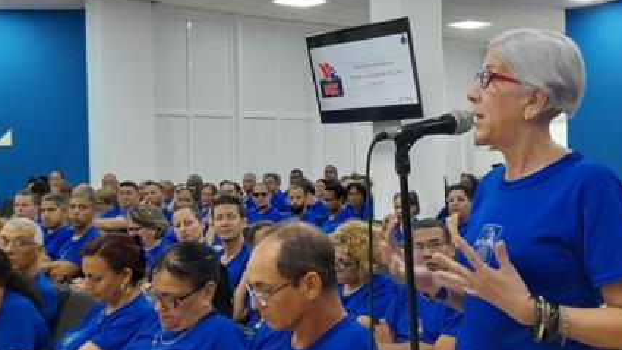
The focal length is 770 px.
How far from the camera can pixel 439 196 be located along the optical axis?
7.57 metres

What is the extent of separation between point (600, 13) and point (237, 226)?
863cm

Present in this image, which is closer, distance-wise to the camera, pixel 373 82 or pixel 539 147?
pixel 539 147

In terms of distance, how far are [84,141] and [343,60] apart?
598cm

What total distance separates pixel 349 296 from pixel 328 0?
28.9 feet

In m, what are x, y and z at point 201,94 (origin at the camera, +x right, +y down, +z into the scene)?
(-1.75, -1.31, 12.81)

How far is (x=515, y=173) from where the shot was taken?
1.44m

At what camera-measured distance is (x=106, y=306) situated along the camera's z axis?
9.82 feet

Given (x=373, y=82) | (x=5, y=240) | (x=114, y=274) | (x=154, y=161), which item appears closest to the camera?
(x=114, y=274)

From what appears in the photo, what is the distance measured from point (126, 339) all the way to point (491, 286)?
71.9 inches

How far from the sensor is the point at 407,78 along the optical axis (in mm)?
6995

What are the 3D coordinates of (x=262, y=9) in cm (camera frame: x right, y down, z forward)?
(-75, -263, 1244)

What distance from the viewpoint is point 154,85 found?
12279 mm

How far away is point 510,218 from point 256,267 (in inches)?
28.4

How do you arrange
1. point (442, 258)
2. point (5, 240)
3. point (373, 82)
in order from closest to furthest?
1. point (442, 258)
2. point (5, 240)
3. point (373, 82)

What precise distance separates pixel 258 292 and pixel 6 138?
11318mm

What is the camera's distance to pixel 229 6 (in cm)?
1224

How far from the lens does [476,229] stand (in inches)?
57.9

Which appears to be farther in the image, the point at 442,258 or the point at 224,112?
the point at 224,112

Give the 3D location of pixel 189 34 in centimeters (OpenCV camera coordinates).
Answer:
(-190, -224, 1260)

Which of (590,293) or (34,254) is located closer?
(590,293)

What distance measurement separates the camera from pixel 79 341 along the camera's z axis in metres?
2.94

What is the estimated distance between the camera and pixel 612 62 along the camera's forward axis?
36.9 ft
